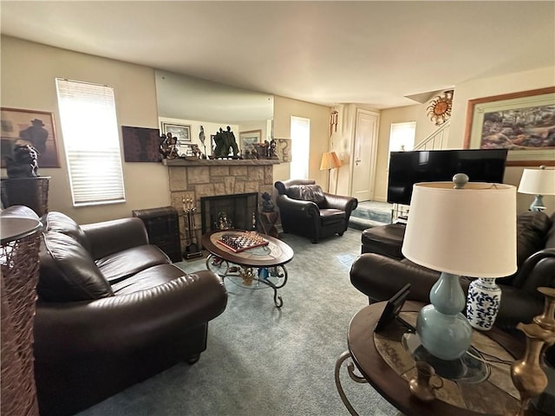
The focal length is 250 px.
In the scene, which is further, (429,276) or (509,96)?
(509,96)

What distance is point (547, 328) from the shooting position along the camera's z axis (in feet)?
1.88

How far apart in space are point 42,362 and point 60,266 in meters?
0.38

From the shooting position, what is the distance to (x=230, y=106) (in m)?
3.78

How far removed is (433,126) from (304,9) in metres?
4.07

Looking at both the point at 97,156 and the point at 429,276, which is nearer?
the point at 429,276

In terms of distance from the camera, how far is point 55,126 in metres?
2.54

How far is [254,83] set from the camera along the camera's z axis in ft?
12.1

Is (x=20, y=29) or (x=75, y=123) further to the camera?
(x=75, y=123)

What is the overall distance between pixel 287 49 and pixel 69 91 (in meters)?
2.33

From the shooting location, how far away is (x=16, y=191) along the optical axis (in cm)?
206

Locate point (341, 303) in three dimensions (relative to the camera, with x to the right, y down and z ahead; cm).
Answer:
(59, 89, 230)

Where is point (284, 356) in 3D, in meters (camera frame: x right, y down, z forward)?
(0.04, 1.00, 1.65)

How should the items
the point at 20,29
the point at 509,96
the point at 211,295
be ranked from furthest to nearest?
the point at 509,96
the point at 20,29
the point at 211,295

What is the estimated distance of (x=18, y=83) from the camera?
234cm

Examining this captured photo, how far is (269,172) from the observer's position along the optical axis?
172 inches

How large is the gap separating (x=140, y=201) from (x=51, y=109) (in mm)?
1251

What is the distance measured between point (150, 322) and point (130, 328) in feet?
0.25

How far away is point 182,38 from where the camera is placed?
230 centimetres

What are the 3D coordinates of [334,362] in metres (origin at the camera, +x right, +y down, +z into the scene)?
(0.37, 1.00, 1.59)

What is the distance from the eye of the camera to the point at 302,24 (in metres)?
2.08

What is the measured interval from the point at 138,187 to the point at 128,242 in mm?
974

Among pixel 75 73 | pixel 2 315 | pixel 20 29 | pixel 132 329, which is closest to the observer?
pixel 2 315
